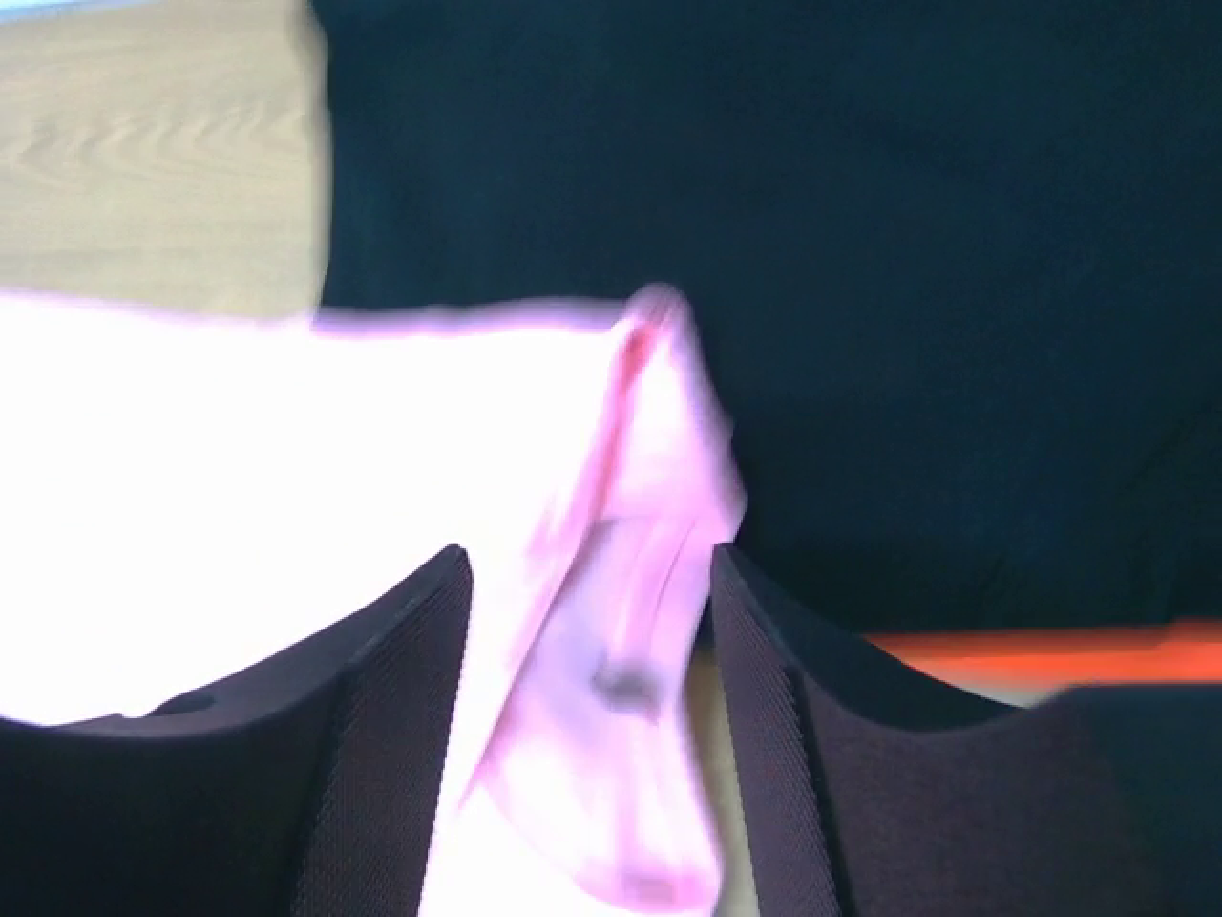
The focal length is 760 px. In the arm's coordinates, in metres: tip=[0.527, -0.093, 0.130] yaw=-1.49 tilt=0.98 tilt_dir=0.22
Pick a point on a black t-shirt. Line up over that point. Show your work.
Black t-shirt: at (936, 218)
Spot straight below the gripper: (646, 553)
Error right in the picture: about 0.081 m
Error up in the picture: about 0.089 m
Picture right, in the arm's axes = (cos(yaw), sin(yaw)) = (cos(-1.49), sin(-1.49)) = (0.081, -0.997)
Picture up, in the arm's axes = (-sin(yaw), cos(yaw)) = (0.997, 0.081)
Move = error right * picture right + error up * picture up = 0.081 * (0.081, -0.997) + 0.089 * (0.997, 0.081) = (0.095, -0.074) m
New position = tip + move = (0.527, -0.093) + (0.095, -0.074) = (0.622, -0.167) m
Distance to move = sqrt(0.095^2 + (-0.074)^2) = 0.120 m
Lined up to begin with (within 0.02 m)? 0.120 >= 0.02, so no
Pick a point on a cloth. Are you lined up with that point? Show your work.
Cloth: at (277, 467)
Spot straight below the gripper: (646, 553)
Error right in the picture: about -0.150 m
Error up in the picture: about 0.033 m
Picture right, in the arm's axes = (cos(yaw), sin(yaw)) = (cos(-1.49), sin(-1.49)) = (0.081, -0.997)
Picture up, in the arm's axes = (-sin(yaw), cos(yaw)) = (0.997, 0.081)
Move = error right * picture right + error up * picture up = -0.150 * (0.081, -0.997) + 0.033 * (0.997, 0.081) = (0.021, 0.152) m
New position = tip + move = (0.527, -0.093) + (0.021, 0.152) = (0.548, 0.059) m
Distance to move = sqrt(0.021^2 + 0.152^2) = 0.153 m
Lined up (within 0.02 m)? 0.153 >= 0.02, so no
